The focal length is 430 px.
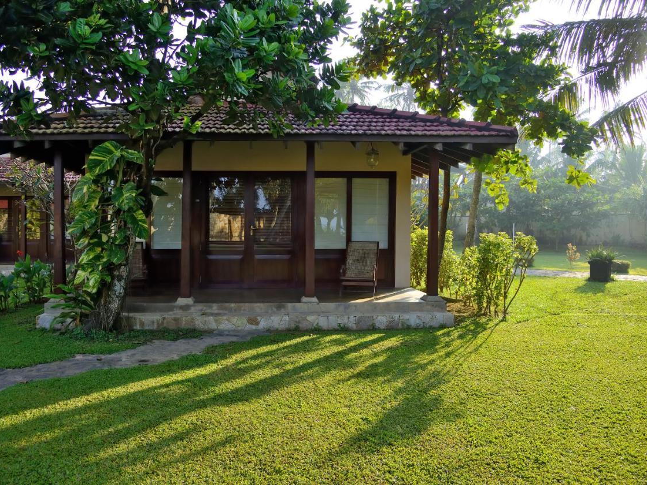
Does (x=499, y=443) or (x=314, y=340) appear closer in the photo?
(x=499, y=443)

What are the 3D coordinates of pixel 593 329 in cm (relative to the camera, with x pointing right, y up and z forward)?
(434, -140, 691)

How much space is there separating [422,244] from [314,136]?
4629mm

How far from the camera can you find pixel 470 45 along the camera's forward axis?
908 cm

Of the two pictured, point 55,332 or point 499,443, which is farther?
point 55,332

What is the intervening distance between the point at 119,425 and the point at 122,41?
4.24 m

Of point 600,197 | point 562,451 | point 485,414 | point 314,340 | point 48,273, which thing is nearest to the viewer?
point 562,451

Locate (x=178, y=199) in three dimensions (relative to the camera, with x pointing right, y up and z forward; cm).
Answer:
(-287, 86, 866)

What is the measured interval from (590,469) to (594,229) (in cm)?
3132

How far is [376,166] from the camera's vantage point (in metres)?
8.51

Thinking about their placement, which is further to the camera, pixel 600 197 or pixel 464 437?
pixel 600 197

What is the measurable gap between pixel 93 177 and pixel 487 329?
6162mm

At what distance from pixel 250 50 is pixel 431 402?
13.6ft

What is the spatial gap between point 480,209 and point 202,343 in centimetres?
2749

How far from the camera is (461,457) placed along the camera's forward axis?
3.00 metres

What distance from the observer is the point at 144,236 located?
5.69m

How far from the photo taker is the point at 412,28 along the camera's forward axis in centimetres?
926

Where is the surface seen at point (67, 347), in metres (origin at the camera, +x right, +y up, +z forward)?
(-3.32, -1.36, 5.70)

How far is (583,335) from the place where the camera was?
6.53 m

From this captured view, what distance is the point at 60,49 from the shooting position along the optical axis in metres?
4.64

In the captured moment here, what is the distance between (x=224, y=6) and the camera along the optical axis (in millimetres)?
4735

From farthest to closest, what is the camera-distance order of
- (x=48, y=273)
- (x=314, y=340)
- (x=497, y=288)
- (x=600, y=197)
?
1. (x=600, y=197)
2. (x=48, y=273)
3. (x=497, y=288)
4. (x=314, y=340)

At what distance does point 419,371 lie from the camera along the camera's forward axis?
4.83m
